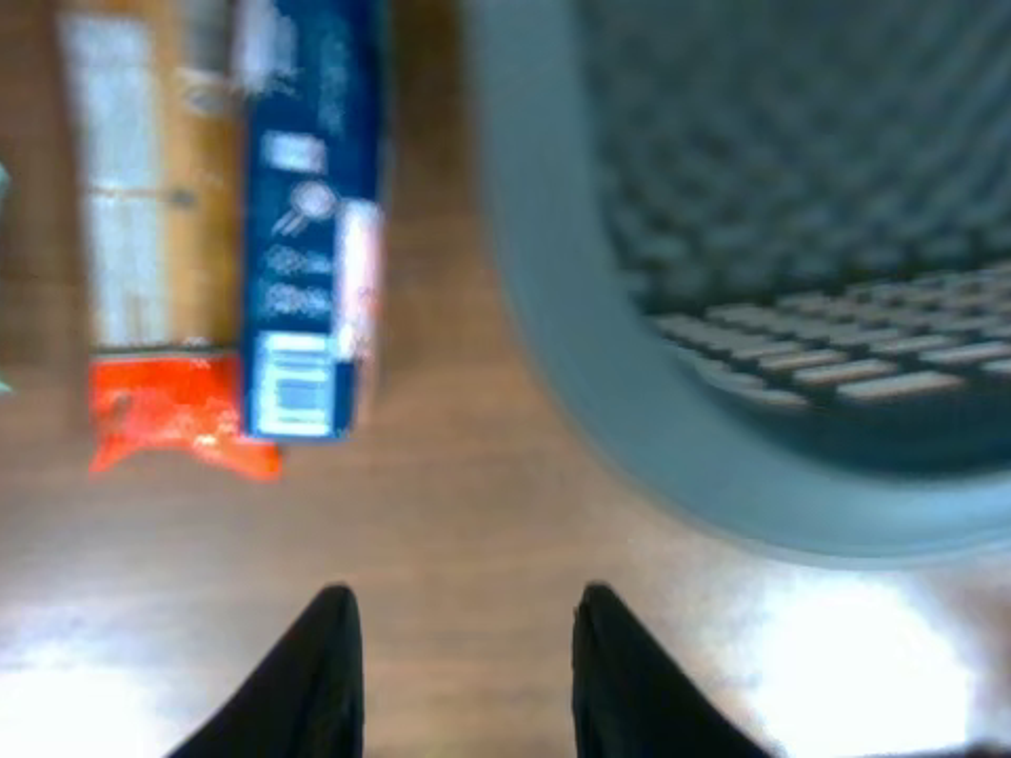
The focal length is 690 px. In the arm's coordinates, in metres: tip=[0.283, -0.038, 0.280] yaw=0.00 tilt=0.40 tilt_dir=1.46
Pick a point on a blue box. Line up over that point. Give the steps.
Blue box: at (308, 213)
Spot straight below the gripper: (468, 409)
Error right in the picture ≈ -0.074 m
Error up in the picture ≈ 0.095 m
Picture right, in the arm's axes = (cos(yaw), sin(yaw)) = (cos(0.00), sin(0.00)) = (1.000, 0.000)
Picture up, in the arm's axes = (-sin(yaw), cos(yaw)) = (0.000, 1.000)
Move = error right × picture right + error up × picture up = -0.074 × (1.000, 0.000) + 0.095 × (0.000, 1.000) = (-0.074, 0.095) m
Target = tip + move = (0.283, -0.038) + (-0.074, 0.095) = (0.209, 0.057) m
Distance to move = √((-0.074)² + 0.095²) = 0.120 m
Lined up before the move (within 0.02 m)? 0.120 ≥ 0.02, so no
